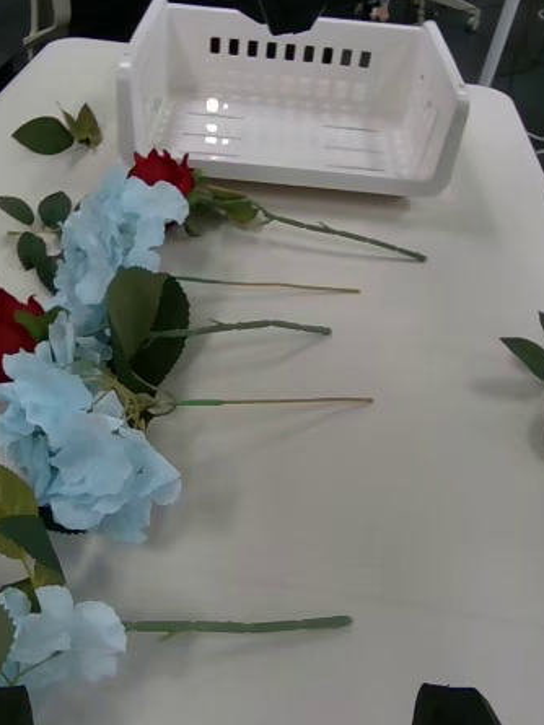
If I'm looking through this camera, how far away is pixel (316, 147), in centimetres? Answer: 81.3 cm
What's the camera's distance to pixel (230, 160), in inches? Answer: 27.6 in
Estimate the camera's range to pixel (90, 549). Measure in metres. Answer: 0.399 m
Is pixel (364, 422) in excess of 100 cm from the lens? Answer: No
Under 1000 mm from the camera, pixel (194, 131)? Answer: Yes
